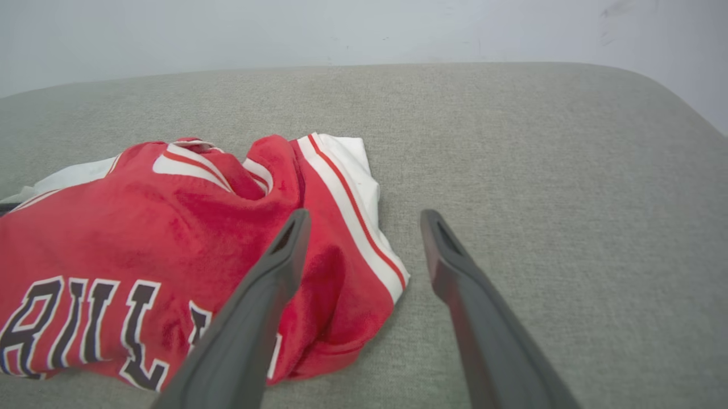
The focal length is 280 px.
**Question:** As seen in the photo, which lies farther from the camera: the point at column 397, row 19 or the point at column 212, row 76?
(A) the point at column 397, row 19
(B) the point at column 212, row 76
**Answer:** A

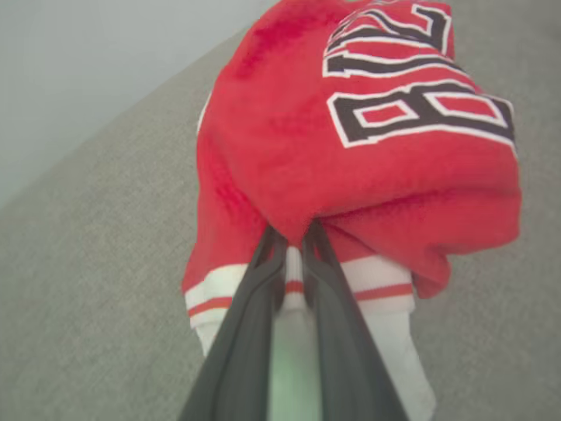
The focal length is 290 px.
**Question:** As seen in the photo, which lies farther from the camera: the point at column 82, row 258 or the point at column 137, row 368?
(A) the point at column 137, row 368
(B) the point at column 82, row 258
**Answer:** B

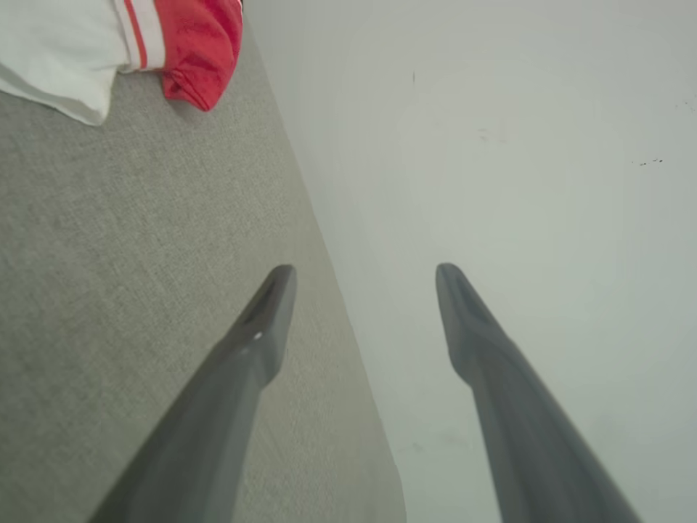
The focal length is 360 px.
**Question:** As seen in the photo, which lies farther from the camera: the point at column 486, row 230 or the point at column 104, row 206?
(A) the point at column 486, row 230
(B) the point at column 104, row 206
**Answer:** A

